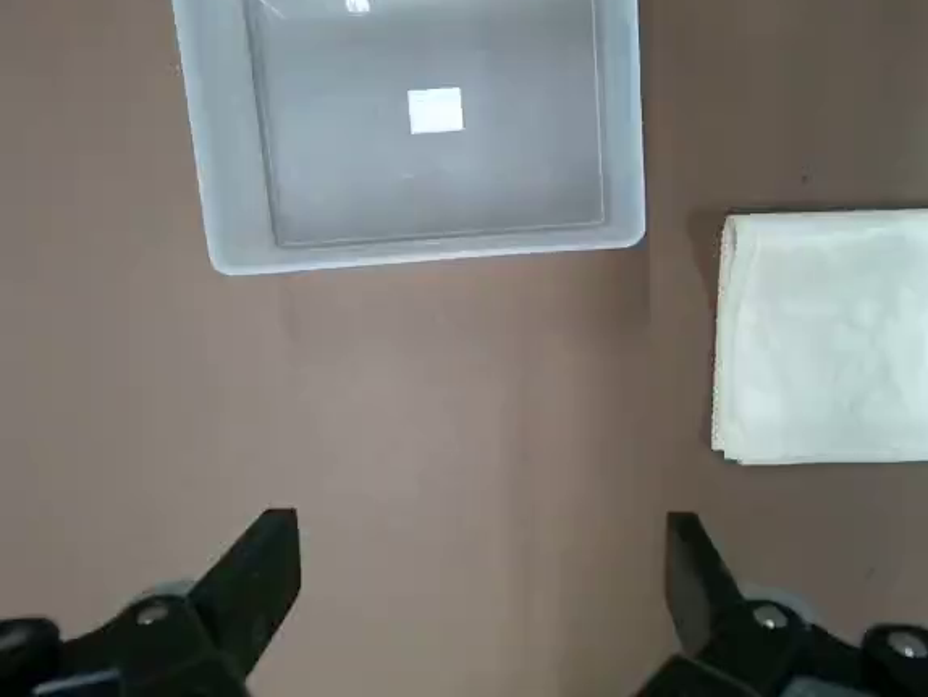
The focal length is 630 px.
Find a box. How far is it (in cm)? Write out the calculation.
Location: (404, 253)
Edges: (188, 99), (638, 84)
Span in the image = √((638 − 188)² + (99 − 84)²) = 450 px
Actual span ≈ 32.3 cm
Distance from the camera = focal length × actual span ÷ span in the image = 630 × 32.3 ÷ 450 = 45.2 cm
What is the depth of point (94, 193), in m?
0.55
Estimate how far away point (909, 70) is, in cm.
54.2
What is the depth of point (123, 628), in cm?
9.4
